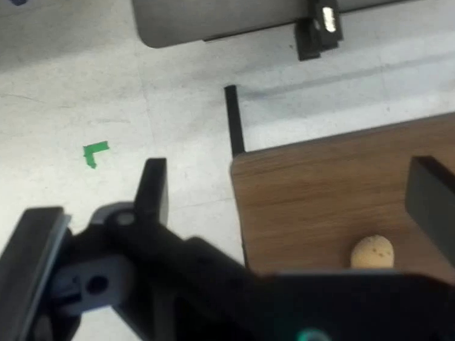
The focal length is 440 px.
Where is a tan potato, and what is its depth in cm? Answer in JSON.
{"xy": [373, 254], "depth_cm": 44.5}
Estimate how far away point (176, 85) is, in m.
1.205
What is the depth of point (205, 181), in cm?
122.5
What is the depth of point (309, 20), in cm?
47.0
